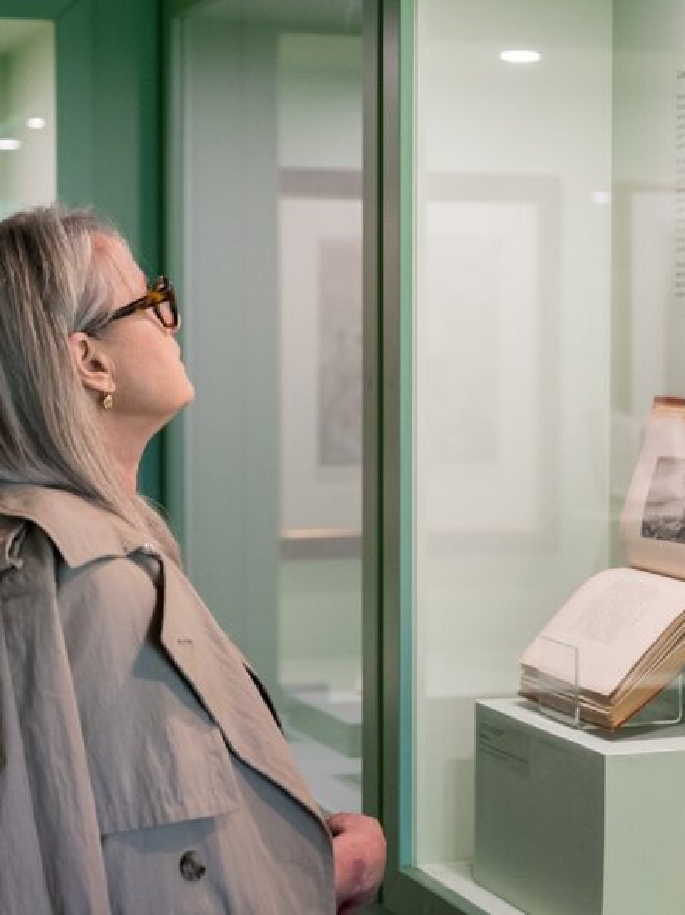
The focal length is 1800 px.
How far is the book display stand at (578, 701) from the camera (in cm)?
239.3
